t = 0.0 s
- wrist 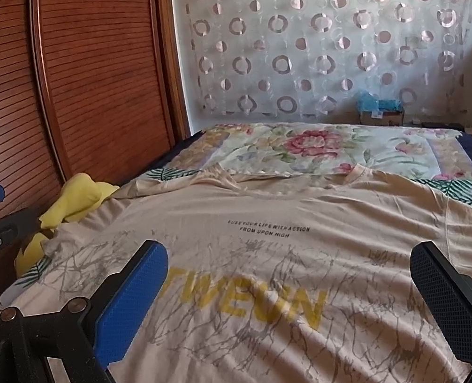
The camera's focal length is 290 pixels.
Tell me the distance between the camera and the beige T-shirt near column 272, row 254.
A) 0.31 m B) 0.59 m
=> A
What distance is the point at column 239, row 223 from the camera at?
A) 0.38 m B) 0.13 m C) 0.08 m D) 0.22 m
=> A
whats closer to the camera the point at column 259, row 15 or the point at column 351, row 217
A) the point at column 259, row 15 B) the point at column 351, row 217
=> B
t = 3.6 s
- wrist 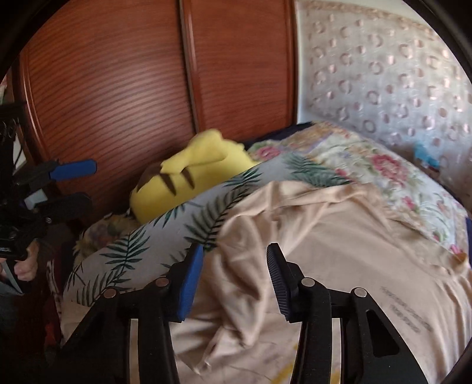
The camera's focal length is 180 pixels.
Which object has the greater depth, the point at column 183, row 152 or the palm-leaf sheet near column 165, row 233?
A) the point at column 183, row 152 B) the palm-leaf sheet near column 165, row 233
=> A
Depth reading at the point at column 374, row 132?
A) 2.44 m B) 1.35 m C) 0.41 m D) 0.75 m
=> B
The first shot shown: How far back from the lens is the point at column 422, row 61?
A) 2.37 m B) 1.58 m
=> B
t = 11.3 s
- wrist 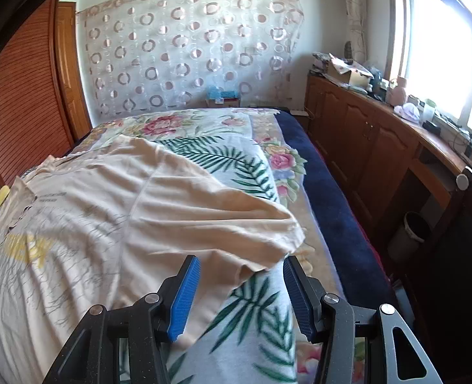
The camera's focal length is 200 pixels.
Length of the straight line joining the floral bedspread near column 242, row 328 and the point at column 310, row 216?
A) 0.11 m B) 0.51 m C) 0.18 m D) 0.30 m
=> B
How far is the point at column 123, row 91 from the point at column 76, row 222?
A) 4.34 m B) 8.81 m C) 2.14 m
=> C
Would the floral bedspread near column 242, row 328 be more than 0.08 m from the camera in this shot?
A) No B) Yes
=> B
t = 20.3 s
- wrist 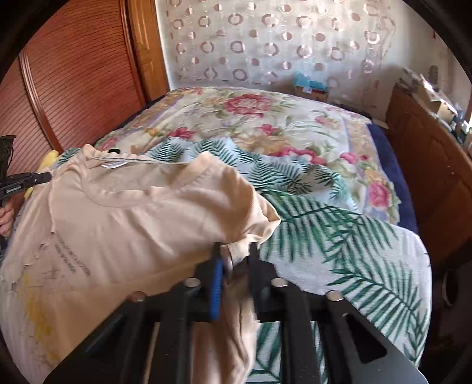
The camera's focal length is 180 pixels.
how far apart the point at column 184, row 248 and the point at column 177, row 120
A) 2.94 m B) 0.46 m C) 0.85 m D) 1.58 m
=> C
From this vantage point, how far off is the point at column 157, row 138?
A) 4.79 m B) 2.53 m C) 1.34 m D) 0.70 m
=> D
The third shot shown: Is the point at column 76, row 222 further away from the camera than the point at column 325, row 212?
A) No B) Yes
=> A
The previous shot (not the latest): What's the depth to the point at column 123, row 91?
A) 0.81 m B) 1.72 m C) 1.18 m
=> B
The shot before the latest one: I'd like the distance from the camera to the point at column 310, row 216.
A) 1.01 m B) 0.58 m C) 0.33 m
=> B
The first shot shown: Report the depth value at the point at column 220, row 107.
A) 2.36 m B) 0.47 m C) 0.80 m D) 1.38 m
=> A
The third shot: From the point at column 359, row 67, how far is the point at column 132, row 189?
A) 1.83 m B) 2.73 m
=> A
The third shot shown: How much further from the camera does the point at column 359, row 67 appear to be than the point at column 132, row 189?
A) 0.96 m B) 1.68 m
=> A
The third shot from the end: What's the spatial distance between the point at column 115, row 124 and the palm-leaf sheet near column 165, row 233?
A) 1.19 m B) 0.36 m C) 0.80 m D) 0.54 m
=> D
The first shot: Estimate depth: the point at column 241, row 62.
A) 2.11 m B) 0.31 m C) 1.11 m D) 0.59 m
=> A
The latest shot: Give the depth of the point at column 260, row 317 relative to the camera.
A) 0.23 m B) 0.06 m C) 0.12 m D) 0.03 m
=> B
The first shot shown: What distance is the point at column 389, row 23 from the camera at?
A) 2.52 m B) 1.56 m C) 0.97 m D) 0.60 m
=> B
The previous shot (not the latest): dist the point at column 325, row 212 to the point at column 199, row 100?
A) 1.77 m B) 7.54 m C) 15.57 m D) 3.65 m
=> A
